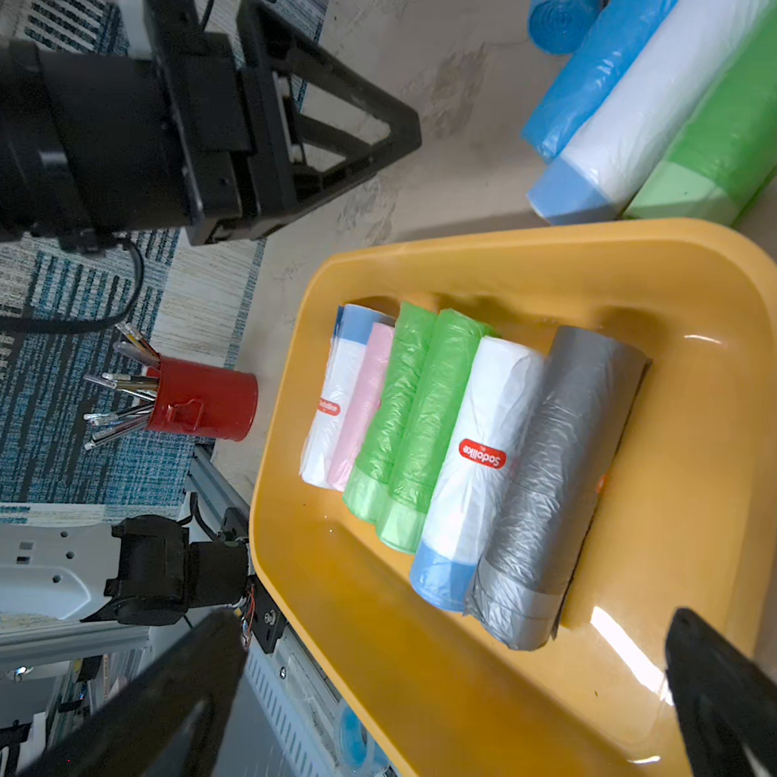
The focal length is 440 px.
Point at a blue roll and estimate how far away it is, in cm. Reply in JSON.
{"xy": [622, 30], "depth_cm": 23.9}
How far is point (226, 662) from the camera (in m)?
0.09
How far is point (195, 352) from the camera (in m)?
0.73
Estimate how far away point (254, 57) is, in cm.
15.4
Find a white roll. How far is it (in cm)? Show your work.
Position in the image: (354, 319)
Edge pixels: (304, 480), (368, 308)
Span in the image = sqrt((368 - 304)^2 + (480 - 308)^2) = 184 px
Physical span: about 14.5 cm
Depth = focal length * physical span / span in the image = 440 * 14.5 / 184 = 34.7 cm
